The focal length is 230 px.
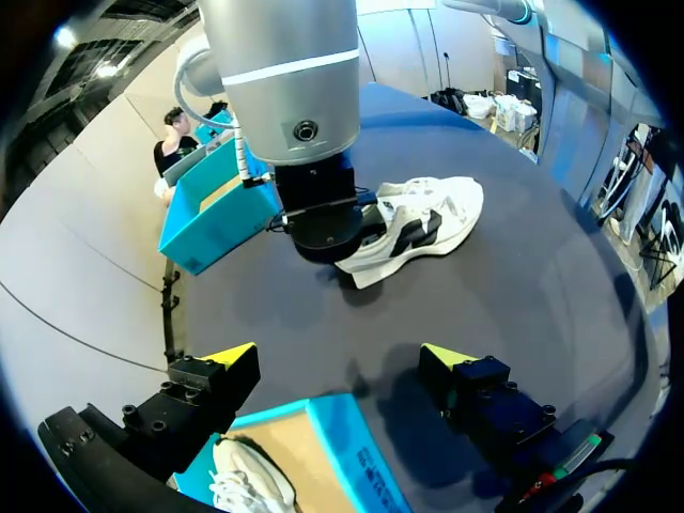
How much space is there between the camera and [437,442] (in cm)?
21.8

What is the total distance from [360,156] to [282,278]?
376mm

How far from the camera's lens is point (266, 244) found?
0.500m

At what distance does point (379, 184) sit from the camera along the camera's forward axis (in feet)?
1.583

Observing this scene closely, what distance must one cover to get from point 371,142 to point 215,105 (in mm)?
1659

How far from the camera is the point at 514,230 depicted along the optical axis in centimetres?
32.9

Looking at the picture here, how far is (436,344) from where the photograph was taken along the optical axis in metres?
0.294

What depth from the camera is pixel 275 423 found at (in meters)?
0.291

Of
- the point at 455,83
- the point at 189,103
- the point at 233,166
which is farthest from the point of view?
the point at 455,83

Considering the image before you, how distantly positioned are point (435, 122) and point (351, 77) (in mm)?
614

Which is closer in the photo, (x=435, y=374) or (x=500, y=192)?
(x=435, y=374)

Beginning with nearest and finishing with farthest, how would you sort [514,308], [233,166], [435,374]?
[435,374] < [514,308] < [233,166]

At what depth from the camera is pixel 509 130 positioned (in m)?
1.520

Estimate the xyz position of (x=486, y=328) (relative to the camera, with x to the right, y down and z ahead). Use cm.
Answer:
(22.0, 10.1, 27.7)

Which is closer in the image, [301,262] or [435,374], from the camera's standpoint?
[435,374]

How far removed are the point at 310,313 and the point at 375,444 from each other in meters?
0.243

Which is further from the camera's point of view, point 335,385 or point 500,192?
point 500,192

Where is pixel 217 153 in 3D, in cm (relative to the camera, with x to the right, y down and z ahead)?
(-42.2, -37.3, 63.2)

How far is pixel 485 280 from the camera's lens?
1.020 ft

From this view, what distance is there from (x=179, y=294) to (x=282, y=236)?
6.258 feet

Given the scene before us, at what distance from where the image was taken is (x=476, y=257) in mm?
335

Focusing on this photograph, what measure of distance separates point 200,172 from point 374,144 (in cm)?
60.1

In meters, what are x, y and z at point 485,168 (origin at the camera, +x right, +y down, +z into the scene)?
(0.341, -0.219, 0.417)
